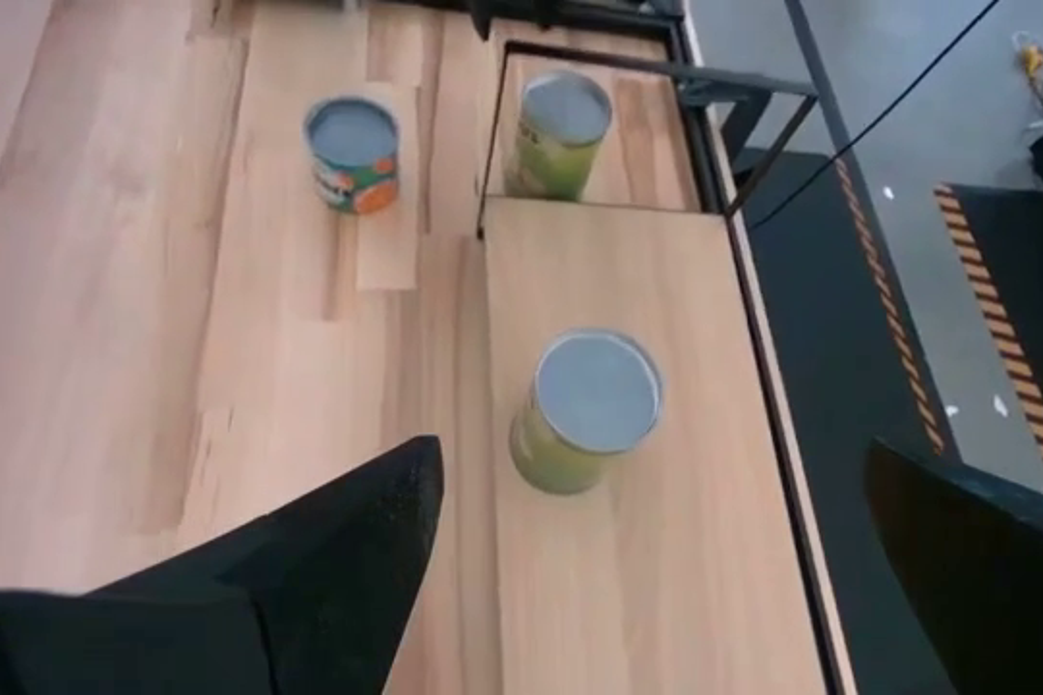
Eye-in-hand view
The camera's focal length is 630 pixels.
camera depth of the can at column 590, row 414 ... 0.317 metres
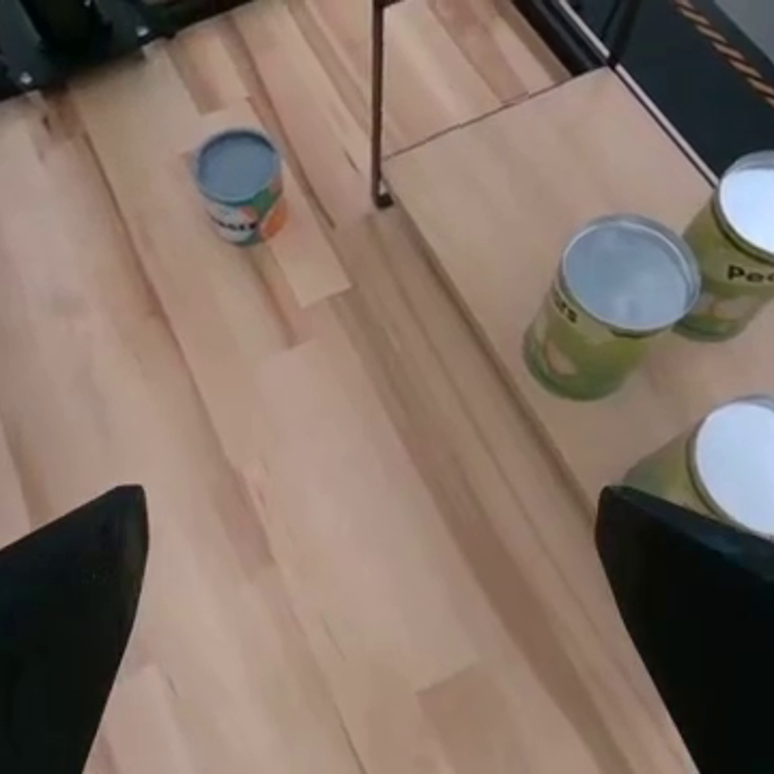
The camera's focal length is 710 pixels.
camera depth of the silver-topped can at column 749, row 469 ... 0.316 metres
